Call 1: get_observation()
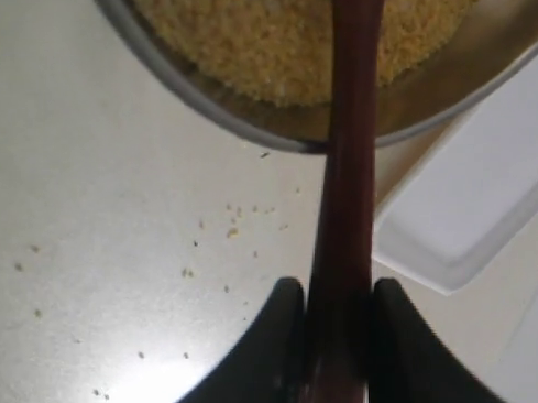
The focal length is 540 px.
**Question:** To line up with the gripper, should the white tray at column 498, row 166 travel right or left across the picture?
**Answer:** left

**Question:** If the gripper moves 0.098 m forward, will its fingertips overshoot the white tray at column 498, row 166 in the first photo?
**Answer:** no

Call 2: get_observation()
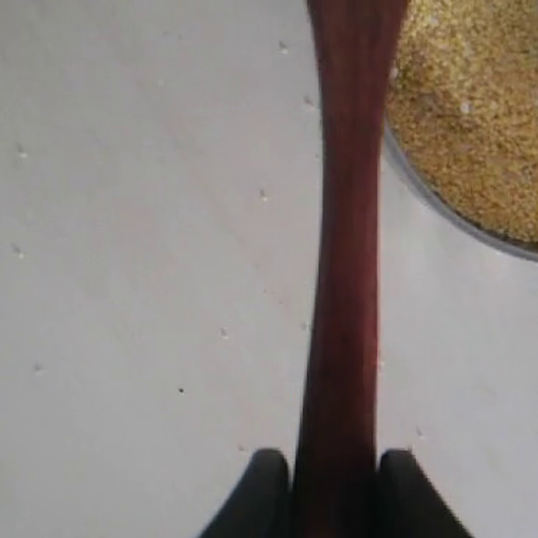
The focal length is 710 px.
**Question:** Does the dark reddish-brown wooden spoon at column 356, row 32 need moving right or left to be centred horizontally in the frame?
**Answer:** left

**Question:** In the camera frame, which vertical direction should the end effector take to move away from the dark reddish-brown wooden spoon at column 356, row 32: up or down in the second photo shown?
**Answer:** down

